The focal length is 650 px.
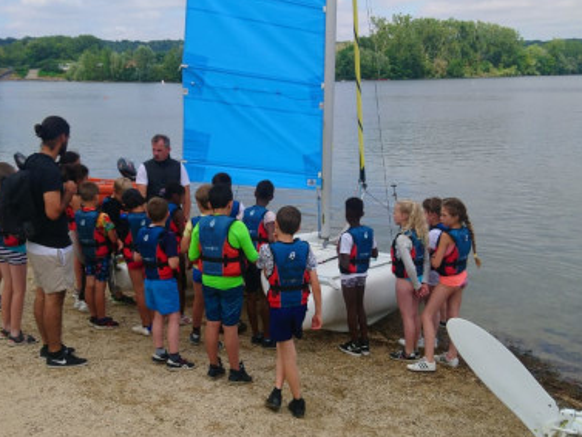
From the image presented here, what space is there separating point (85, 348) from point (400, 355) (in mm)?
3439

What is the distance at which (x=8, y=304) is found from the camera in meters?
6.93

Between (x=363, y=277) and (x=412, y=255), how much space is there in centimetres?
64

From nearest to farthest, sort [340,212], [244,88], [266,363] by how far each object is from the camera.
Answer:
[266,363], [244,88], [340,212]

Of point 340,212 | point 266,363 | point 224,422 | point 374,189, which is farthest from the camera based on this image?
point 374,189

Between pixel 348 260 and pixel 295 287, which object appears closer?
pixel 295 287

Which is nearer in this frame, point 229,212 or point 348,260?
point 229,212

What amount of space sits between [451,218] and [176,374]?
3.09 meters

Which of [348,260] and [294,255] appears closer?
[294,255]

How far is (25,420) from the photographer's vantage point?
204 inches

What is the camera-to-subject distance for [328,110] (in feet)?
28.4

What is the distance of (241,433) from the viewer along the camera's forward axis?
5216 mm

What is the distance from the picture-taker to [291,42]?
856cm

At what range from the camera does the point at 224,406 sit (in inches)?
222

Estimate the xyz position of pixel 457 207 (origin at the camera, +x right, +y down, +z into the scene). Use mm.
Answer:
(1633, -104, 6397)

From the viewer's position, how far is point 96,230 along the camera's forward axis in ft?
23.4

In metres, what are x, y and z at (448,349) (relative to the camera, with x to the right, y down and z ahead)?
(1.82, 1.52, 7.51)

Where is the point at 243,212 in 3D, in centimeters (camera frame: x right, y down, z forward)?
(-53, -7, 720)

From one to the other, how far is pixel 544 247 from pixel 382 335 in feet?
24.7

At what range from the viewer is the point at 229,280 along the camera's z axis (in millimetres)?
5685

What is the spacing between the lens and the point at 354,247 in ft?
22.7

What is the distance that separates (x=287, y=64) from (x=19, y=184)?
13.7 ft

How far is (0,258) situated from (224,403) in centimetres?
280
